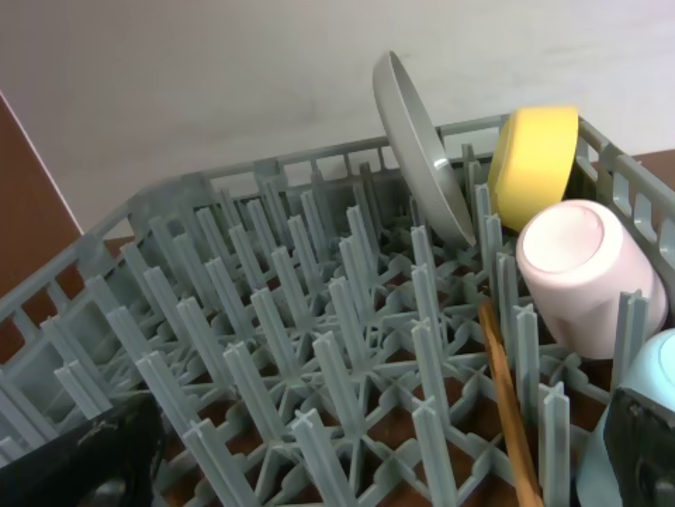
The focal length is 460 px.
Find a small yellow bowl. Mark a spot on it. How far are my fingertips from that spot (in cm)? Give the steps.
Where the fingertips would meet: at (383, 416), depth: about 9.5 cm
Small yellow bowl: at (532, 164), depth: about 35.2 cm
Ahead = object depth - fingertip depth = 35.2 - 9.5 = 25.7 cm
Right of the fingertips: about 11.2 cm
Down from the fingertips: about -10.3 cm
Total distance = sqrt(ahead^2 + right^2 + down^2) = sqrt(25.7^2 + 11.2^2 + (-10.3)^2) = 29.9 cm
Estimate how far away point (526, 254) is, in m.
0.256
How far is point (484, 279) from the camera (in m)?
0.402
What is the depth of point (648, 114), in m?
0.557
